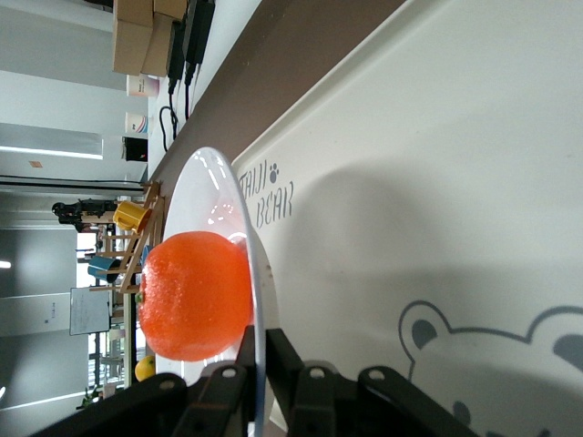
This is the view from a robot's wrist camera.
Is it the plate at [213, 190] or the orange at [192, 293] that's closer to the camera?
I'd say the orange.
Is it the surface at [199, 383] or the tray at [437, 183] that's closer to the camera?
I'd say the surface at [199, 383].
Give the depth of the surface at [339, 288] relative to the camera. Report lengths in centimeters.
23.7 cm from the camera.
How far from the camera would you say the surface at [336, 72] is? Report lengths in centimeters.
Depth: 23.9 cm.
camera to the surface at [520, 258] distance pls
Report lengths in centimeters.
It's roughly 13.7 cm from the lens.
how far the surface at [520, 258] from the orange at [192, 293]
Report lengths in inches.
~5.8 in
